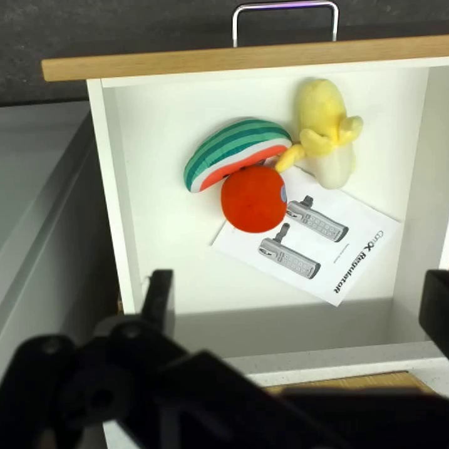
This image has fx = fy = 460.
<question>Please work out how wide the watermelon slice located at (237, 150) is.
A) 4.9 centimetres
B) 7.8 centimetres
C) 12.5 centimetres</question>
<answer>A</answer>
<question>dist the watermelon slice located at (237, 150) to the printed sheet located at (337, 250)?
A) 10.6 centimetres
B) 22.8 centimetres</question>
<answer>B</answer>
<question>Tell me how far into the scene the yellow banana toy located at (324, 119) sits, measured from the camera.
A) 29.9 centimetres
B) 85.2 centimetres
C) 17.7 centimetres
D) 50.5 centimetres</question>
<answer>D</answer>
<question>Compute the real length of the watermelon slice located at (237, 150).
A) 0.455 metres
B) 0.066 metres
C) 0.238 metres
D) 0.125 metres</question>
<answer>D</answer>
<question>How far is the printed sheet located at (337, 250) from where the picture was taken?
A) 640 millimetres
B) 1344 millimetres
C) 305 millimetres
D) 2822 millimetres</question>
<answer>A</answer>
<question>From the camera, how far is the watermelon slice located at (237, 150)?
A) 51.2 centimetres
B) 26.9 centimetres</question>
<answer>A</answer>
